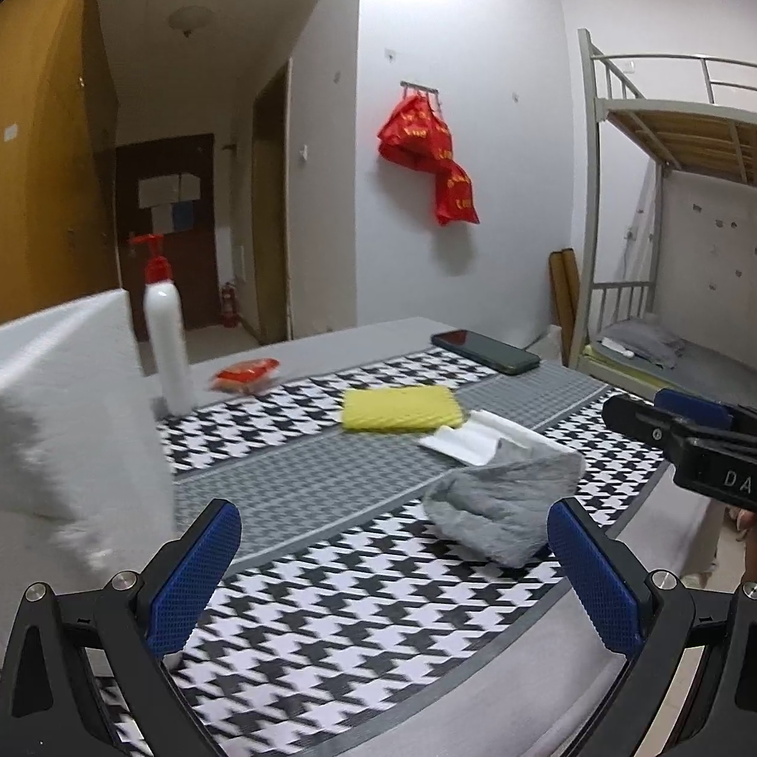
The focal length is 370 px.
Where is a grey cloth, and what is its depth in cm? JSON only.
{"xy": [503, 506], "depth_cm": 21.4}
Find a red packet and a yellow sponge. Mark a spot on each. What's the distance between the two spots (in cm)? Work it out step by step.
Red packet: at (245, 374), depth ≈ 41.4 cm
Yellow sponge: at (399, 408), depth ≈ 35.6 cm
Offset in the image plane ≈ 18.4 cm
Depth offset = 41.4 - 35.6 = 5.8 cm
Straight-line distance = √(offset in the image plane² + depth offset²) = √(18.4² + 5.8²) = 19.3 cm
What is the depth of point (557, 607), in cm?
17.1
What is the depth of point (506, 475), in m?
0.224
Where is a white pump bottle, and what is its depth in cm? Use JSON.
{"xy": [166, 340], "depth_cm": 32.5}
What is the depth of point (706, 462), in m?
0.098
